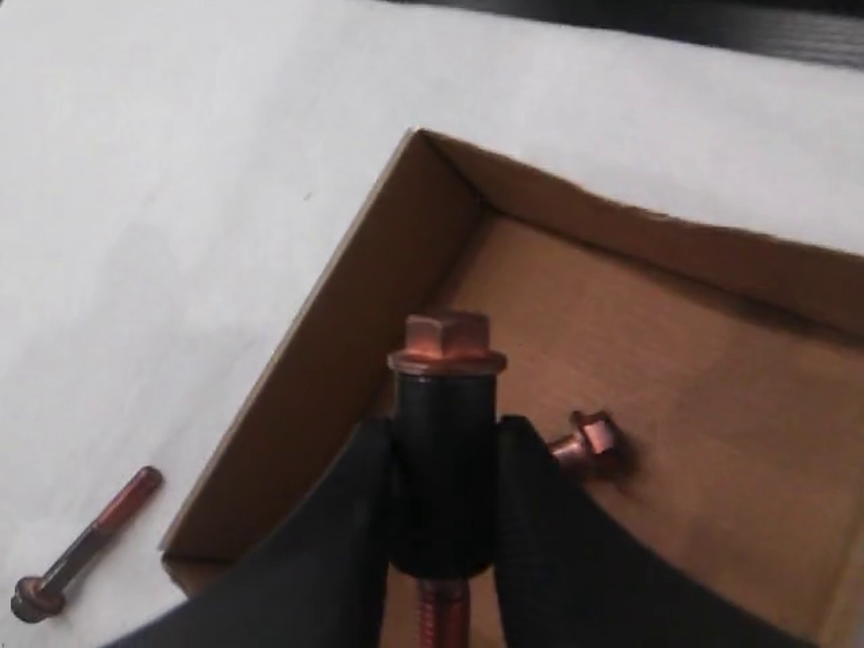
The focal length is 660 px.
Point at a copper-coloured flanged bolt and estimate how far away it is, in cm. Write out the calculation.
Pixel: (446, 343)
Edge pixels: (447, 312), (447, 374)
Span in the image = 374 - 312 = 62 px
Physical span ~ 1.0 cm
Distance from the camera = focal length * physical span / span in the image = 660 * 1.0 / 62 = 10.6 cm
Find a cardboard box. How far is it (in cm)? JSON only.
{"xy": [716, 338], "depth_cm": 18.7}
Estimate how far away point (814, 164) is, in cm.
19.5
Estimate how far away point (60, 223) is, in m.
0.363
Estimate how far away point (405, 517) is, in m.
0.107
